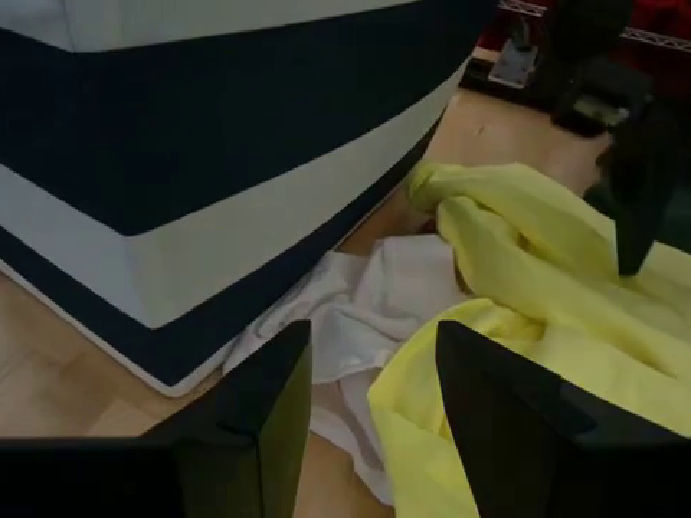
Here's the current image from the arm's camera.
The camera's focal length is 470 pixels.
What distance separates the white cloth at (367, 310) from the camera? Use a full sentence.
From where the picture was taken, the white cloth at (367, 310) is about 12.2 inches away.
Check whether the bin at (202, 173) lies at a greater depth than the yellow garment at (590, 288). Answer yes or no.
No.
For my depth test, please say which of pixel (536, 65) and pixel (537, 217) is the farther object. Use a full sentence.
Between pixel (536, 65) and pixel (537, 217), the one lying at greater depth is pixel (536, 65).
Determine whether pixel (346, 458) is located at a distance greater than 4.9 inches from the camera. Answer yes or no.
Yes.
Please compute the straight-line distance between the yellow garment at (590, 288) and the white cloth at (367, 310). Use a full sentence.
distance from the yellow garment at (590, 288) to the white cloth at (367, 310) is roughly 5.4 inches
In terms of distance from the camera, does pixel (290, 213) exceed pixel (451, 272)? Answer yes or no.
No.
